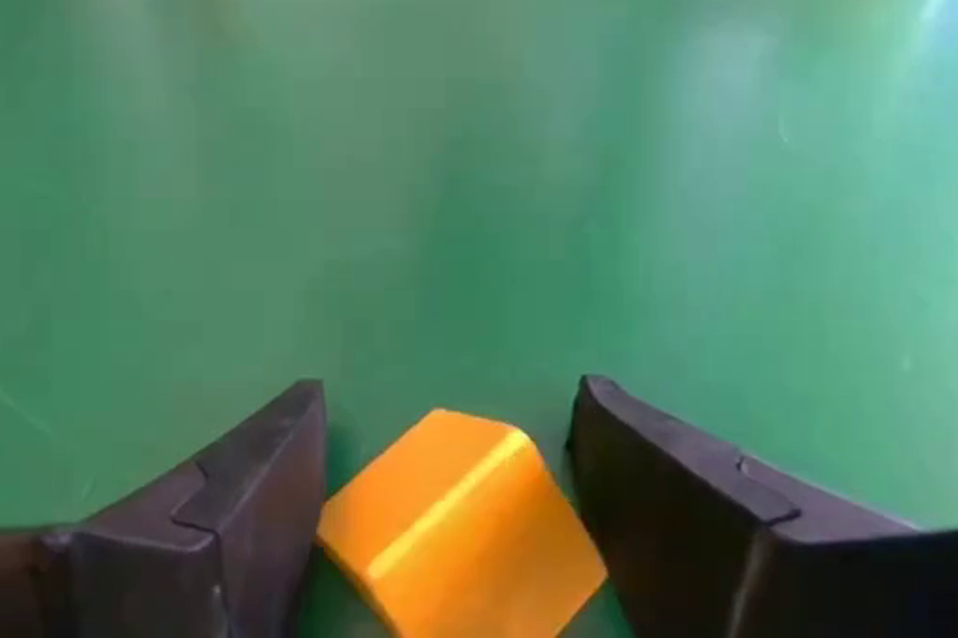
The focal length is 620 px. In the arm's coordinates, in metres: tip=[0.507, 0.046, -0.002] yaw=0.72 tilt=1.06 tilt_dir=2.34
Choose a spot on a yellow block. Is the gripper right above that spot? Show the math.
Yellow block: pixel (462, 513)
Going straight down, the gripper lands at: (455, 405)
Gap right in the picture ≈ 0.000 m
Gap up in the picture ≈ -0.025 m
Picture right, in the arm's axes = (cos(yaw), sin(yaw)) = (cos(0.72), sin(0.72)) = (0.752, 0.659)
Picture up, in the arm's axes = (-sin(yaw), cos(yaw)) = (-0.659, 0.752)
Move = gap right · picture right + gap up · picture up = 0.000 · (0.752, 0.659) + (-0.025) · (-0.659, 0.752) = (0.016, -0.019) m
New position = tip + move = (0.507, 0.046) + (0.016, -0.019) = (0.523, 0.027) m
Distance to move = √(0.016² + (-0.019)²) = 0.025 m
Lined up (within 0.02 m)? 0.025 ≥ 0.02, so no
